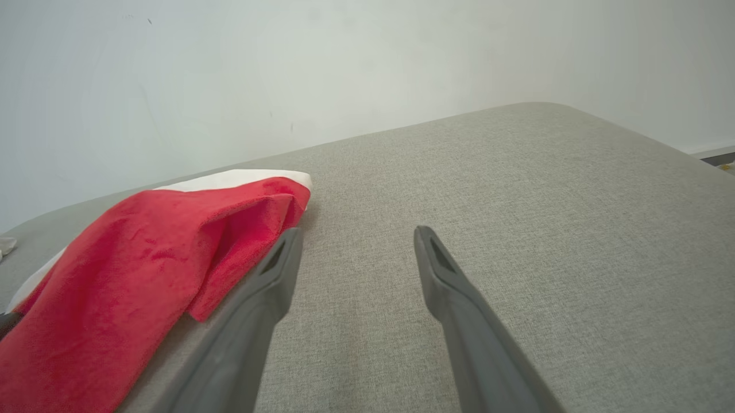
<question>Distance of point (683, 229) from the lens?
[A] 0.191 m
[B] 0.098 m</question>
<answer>A</answer>
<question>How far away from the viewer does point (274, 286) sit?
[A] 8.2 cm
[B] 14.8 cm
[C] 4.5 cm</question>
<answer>A</answer>
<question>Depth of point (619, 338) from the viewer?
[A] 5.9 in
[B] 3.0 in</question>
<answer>A</answer>
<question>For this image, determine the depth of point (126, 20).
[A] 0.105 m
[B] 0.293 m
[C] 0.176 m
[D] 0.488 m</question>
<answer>D</answer>
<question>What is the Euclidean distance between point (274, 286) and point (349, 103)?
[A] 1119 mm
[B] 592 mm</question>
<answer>B</answer>
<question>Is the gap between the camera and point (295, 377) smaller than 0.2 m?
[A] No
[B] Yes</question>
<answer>B</answer>
